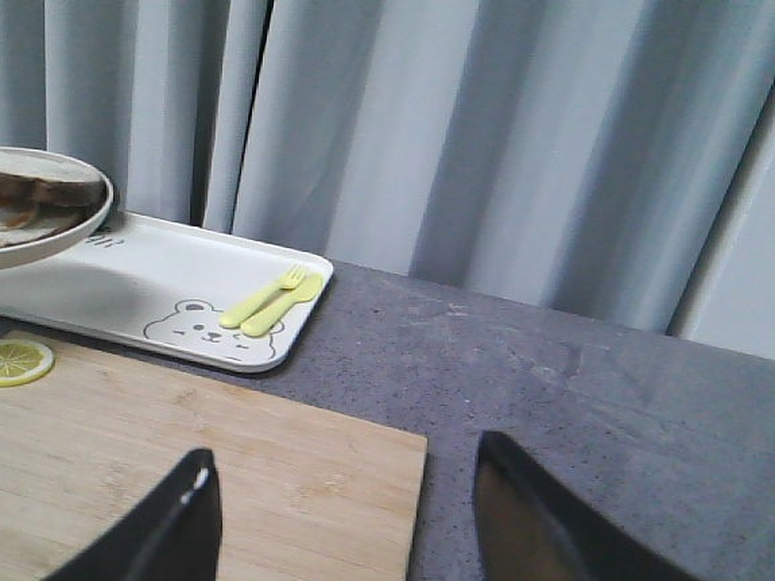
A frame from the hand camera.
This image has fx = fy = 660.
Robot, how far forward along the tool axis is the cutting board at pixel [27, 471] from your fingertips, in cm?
22.6 centimetres.
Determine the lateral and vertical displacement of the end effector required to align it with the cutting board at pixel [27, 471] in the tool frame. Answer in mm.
183 millimetres left, then 151 millimetres down.
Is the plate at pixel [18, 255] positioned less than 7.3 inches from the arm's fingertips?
No.
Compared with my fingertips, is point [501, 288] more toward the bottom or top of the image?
Top.
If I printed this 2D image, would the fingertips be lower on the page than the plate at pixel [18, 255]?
Yes.
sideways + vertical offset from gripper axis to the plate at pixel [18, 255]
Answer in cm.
23.0 centimetres left, then 5.8 centimetres down.
